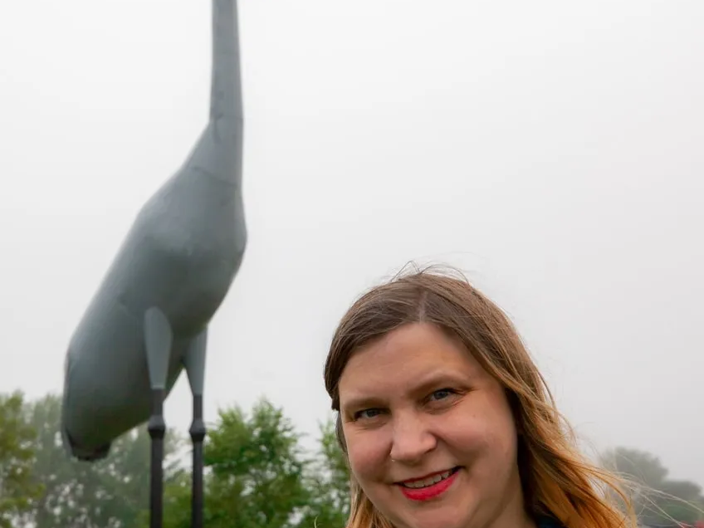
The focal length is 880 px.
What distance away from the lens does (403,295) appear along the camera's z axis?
1287 millimetres

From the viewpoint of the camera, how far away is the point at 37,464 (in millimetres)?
21427

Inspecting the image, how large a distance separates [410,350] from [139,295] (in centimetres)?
497

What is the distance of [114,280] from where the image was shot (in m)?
6.08

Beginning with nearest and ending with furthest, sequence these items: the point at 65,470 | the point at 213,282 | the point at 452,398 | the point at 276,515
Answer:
the point at 452,398, the point at 213,282, the point at 276,515, the point at 65,470

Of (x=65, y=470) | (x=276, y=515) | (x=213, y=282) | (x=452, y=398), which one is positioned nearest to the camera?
(x=452, y=398)

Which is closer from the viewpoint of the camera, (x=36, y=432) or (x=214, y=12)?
(x=214, y=12)

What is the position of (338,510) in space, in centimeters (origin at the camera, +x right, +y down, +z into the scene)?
(-20, 351, 1255)

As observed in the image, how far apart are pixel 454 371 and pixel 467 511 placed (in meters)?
0.19

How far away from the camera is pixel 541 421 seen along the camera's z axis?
4.25 feet

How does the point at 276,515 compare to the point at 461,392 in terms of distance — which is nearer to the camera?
the point at 461,392

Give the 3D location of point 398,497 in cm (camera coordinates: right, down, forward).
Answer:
(6, 32, 122)

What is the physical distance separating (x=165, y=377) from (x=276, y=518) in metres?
6.69

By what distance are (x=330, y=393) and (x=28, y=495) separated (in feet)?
43.2

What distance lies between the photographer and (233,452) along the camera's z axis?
41.9ft

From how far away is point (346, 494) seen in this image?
12.7m

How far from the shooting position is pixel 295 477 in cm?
1276

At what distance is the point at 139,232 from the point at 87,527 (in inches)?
718

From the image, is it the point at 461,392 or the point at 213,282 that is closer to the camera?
the point at 461,392

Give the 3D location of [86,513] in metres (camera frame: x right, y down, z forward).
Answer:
(-6.76, 6.36, 22.09)

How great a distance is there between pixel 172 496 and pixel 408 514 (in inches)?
517

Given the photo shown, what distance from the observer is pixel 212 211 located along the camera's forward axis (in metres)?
5.81

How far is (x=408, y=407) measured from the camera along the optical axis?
1.21 m
